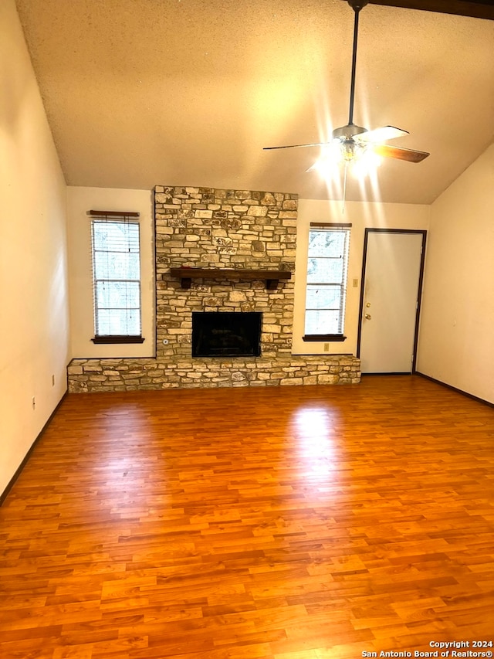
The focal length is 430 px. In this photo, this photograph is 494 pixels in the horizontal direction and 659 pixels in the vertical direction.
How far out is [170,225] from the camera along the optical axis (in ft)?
17.8

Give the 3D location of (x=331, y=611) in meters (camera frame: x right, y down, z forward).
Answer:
(0.39, 1.32, 2.03)

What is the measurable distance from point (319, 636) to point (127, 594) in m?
0.91

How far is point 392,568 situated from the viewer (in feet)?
7.66

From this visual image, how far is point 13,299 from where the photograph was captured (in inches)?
121

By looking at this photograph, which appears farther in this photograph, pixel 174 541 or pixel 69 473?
pixel 69 473

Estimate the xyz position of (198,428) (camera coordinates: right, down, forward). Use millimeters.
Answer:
(-468, 959, 4215)

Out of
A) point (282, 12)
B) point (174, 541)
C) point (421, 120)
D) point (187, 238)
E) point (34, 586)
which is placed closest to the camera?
point (34, 586)

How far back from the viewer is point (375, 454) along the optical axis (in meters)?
3.73

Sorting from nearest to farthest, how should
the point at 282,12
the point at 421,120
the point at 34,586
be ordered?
the point at 34,586 → the point at 282,12 → the point at 421,120

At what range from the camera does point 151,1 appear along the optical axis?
3164 mm

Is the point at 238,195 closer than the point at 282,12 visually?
No

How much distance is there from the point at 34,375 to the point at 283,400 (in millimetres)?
2733

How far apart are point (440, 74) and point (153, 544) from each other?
14.6 feet

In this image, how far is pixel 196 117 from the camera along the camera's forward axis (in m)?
4.29

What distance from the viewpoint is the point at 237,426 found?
169 inches

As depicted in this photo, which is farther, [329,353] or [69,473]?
[329,353]

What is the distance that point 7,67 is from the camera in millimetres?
2936

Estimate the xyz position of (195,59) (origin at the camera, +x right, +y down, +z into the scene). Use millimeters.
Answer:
(-427, -2248, 3613)

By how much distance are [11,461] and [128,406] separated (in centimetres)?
180

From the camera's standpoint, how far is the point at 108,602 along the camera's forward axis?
2.04 m

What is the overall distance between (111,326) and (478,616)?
474 cm

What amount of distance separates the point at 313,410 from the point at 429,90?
3393mm
